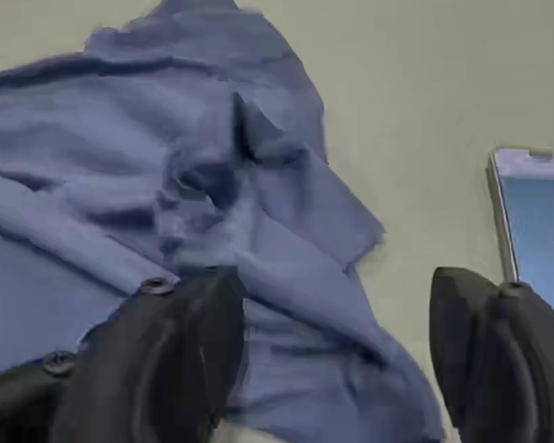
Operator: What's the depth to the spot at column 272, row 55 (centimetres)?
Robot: 29.8 cm.
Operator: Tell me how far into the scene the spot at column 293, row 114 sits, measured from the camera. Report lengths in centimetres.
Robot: 25.0 cm.
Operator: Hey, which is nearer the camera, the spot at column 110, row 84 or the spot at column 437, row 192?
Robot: The spot at column 437, row 192.
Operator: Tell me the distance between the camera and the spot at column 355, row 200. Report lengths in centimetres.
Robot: 20.7 cm.
